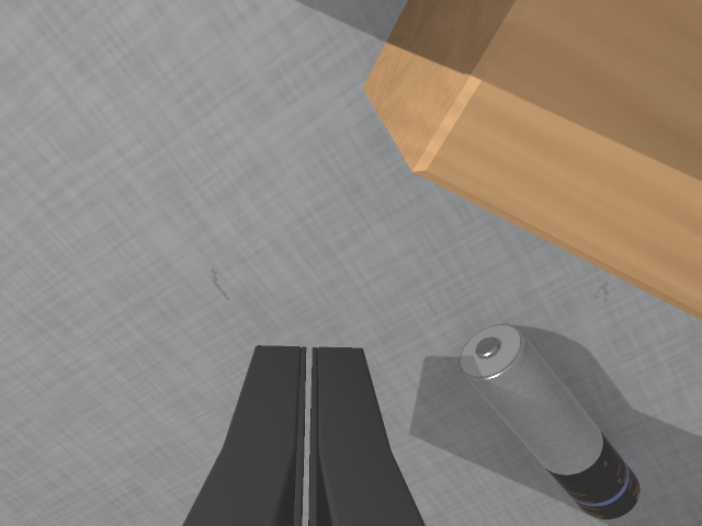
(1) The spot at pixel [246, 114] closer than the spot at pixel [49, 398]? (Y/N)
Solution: Y
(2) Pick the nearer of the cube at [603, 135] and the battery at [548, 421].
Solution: cube
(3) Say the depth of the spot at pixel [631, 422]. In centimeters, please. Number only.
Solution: 12.5
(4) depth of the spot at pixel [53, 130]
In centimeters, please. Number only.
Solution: 8.9
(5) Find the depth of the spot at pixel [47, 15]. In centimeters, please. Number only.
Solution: 8.1
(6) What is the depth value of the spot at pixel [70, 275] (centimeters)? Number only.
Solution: 10.1
